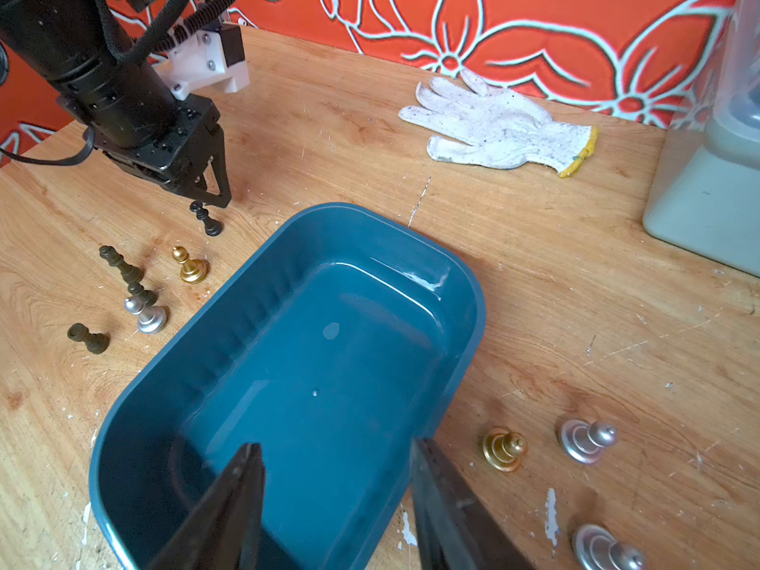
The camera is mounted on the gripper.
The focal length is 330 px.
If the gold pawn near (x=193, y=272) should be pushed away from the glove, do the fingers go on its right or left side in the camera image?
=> right
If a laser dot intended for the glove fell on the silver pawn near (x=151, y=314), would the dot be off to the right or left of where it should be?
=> left
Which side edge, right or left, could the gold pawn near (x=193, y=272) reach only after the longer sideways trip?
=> right
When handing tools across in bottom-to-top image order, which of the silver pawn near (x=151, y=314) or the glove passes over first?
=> the silver pawn
